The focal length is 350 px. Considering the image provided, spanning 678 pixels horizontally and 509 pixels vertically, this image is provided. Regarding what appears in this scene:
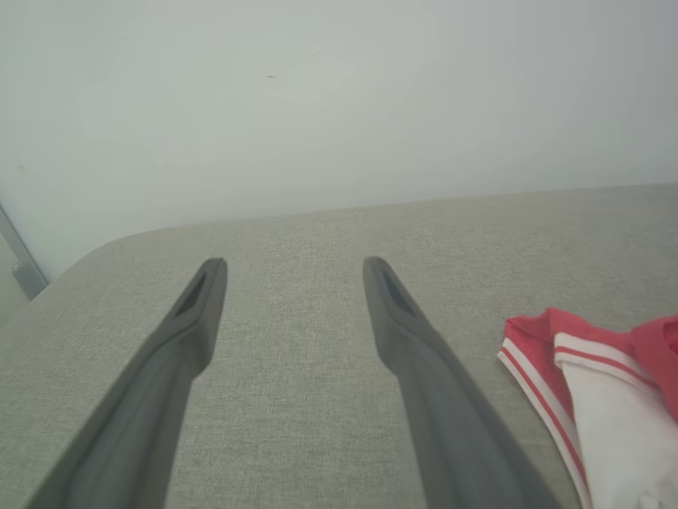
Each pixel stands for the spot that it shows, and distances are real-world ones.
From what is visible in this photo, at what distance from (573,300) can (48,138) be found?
32.29 inches

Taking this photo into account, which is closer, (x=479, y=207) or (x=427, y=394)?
(x=427, y=394)

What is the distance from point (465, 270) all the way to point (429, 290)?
42mm

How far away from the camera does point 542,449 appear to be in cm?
18.8

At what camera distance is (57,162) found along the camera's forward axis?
23.88 inches

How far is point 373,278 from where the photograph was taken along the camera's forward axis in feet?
0.322

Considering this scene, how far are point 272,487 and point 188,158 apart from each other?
0.565 m

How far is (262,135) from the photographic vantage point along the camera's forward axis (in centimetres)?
57.2

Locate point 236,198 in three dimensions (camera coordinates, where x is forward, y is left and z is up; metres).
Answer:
(0.634, 0.191, 0.106)

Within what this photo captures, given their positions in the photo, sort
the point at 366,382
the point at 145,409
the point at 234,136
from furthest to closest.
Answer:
the point at 234,136, the point at 366,382, the point at 145,409

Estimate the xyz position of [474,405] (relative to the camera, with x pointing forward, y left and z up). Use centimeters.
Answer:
(6.4, -2.4, -2.7)

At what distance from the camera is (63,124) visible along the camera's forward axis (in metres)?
0.566

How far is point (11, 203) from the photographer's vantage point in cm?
66.0

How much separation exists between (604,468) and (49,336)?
417 millimetres

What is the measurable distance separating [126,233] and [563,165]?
32.88 inches

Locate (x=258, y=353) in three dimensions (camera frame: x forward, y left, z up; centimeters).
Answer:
(25.3, 5.9, -7.3)

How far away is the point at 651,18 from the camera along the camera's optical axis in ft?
1.587

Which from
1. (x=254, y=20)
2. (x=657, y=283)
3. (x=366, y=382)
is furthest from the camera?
(x=254, y=20)

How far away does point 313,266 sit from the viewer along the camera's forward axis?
34.1cm

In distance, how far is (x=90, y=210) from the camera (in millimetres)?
661

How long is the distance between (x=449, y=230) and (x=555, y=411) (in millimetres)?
213

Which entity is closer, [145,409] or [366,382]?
[145,409]

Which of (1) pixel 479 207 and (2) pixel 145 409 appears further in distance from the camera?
(1) pixel 479 207
